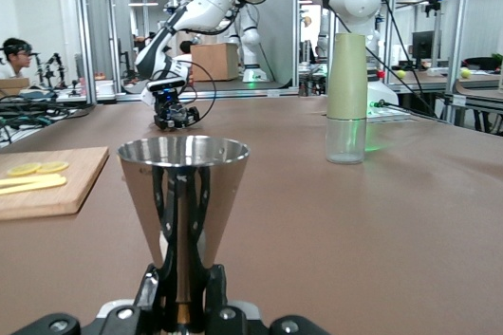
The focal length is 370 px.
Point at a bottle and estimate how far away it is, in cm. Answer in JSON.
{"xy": [347, 82], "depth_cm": 65.0}
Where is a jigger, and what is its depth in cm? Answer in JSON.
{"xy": [182, 178], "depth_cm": 10.8}
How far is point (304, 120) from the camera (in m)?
1.16
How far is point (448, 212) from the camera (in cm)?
45.4
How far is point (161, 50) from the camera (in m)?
1.09
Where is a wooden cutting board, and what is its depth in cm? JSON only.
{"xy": [65, 199], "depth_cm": 49.8}
